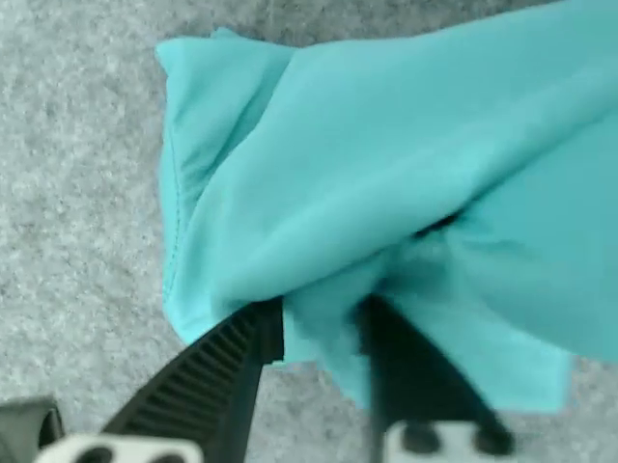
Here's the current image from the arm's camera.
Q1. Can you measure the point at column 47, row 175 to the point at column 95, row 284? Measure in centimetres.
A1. The point at column 47, row 175 and the point at column 95, row 284 are 4.9 cm apart.

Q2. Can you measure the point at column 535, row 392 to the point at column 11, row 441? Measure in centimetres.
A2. The point at column 535, row 392 and the point at column 11, row 441 are 21.7 cm apart.

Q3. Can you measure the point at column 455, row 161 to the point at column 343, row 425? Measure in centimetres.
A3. The point at column 455, row 161 and the point at column 343, row 425 are 12.7 cm apart.

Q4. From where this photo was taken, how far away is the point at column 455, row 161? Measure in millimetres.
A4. Relative to the camera, the point at column 455, row 161 sits at a depth of 109 mm.

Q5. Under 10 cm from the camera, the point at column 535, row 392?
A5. No.

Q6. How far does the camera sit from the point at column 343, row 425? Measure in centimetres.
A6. The point at column 343, row 425 sits 18.4 cm from the camera.

